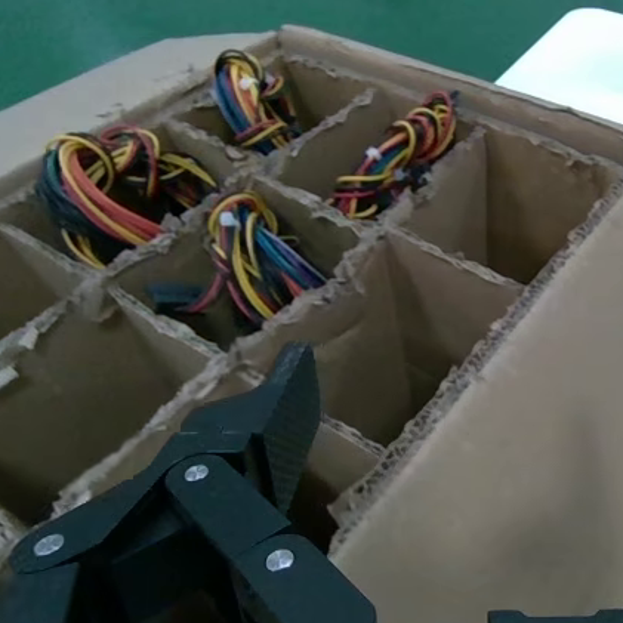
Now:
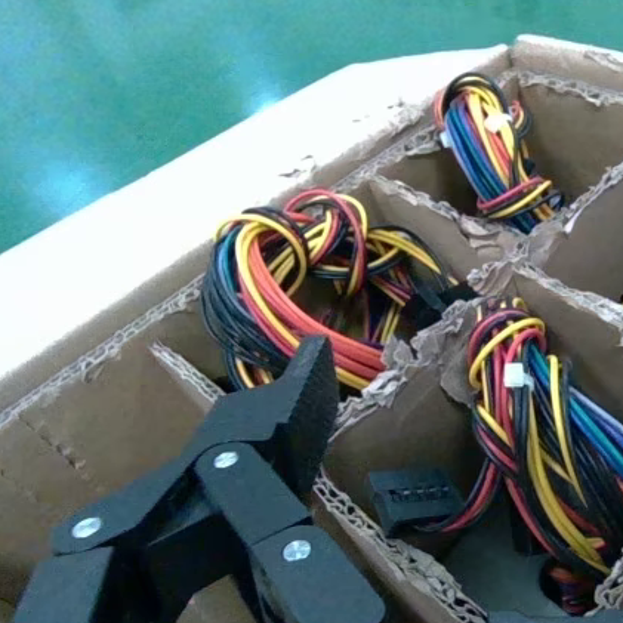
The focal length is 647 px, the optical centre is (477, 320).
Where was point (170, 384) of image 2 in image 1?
[14, 249]
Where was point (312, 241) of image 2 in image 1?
[118, 158]
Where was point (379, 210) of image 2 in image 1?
[172, 142]
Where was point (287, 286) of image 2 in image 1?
[101, 186]
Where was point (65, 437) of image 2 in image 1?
out of view
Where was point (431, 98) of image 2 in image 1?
[213, 66]
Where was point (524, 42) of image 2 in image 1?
[287, 30]
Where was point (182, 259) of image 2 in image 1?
[20, 167]
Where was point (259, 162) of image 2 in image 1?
[81, 107]
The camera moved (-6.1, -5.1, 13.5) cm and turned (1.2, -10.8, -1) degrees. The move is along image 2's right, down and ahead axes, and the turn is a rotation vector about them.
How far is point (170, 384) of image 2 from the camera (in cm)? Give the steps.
Match in image 1: (14, 249)
Lens distortion: too large to triangulate
Estimated depth: about 22.4 cm
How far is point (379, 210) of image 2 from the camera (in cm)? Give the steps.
Match in image 1: (172, 142)
Lens distortion: small
Without the rotation = (172, 142) rotated by (-1.2, 10.8, 1) degrees = (314, 164)
Shift in x = 314 - 379 = -65 px
Pixels from centre = 314 - 477 = -163 px
Depth = (focal length * move right - pixels from centre * move ahead) / shift = (647 * (-6.1) - (-163) * 13.5) / (-65) = (-3946.7 - (-2200.5)) / (-65) = -1746.2 / (-65) = 26.9 cm
